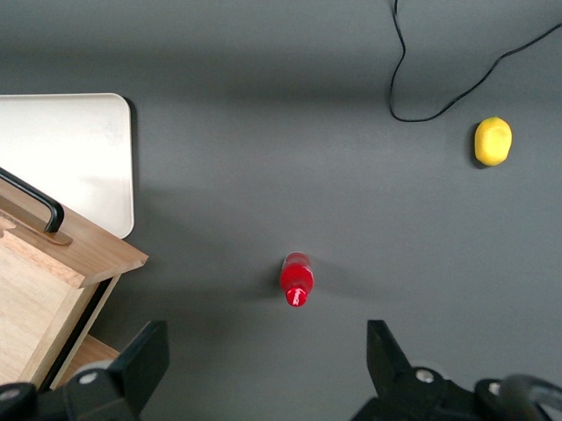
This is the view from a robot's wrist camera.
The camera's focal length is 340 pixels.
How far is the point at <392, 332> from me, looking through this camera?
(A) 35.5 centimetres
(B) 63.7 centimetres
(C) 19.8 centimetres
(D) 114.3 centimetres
B
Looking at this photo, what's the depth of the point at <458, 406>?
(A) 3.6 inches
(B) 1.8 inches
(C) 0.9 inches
A
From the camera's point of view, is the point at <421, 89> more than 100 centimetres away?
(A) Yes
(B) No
B
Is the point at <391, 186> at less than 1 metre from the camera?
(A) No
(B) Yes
B
